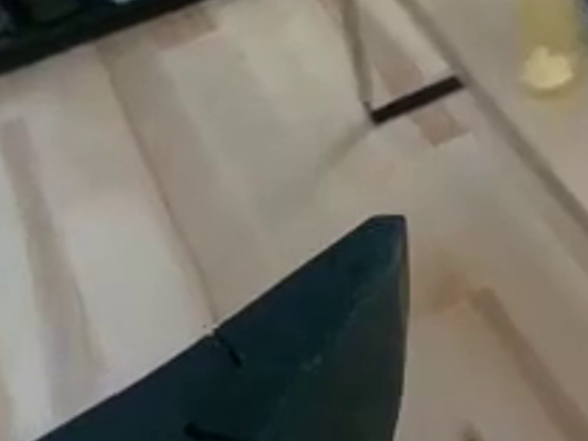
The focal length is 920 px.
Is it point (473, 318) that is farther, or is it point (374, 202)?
point (374, 202)

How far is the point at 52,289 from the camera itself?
1.688ft

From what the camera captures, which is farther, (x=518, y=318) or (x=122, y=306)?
(x=122, y=306)

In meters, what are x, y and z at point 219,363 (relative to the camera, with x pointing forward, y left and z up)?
(0.075, 0.005, -0.011)

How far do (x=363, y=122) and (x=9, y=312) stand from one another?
206 mm

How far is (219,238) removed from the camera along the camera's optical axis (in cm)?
51.4

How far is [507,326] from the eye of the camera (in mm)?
443

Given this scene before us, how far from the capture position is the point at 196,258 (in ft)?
1.669

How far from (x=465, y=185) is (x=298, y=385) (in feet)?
1.450

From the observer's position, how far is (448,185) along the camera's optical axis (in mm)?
504

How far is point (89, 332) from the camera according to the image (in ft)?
1.618

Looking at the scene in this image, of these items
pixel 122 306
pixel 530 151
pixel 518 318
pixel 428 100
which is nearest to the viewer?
pixel 530 151

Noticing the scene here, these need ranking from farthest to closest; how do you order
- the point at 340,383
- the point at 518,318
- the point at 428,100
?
the point at 428,100 → the point at 518,318 → the point at 340,383

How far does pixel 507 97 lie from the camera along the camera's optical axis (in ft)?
1.109

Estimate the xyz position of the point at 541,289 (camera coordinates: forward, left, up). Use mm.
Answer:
(450, -122, -35)

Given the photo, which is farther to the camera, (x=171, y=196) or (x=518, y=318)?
(x=171, y=196)

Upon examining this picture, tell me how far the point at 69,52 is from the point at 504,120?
0.379 metres

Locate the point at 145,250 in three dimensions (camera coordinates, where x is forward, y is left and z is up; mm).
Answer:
(518, 74, -14)

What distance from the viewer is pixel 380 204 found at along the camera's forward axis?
50.5 cm

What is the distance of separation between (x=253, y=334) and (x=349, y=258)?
0.73 inches

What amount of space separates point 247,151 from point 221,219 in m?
0.049

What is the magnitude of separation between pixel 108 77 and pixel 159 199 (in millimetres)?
114

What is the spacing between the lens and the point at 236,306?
48.4 centimetres
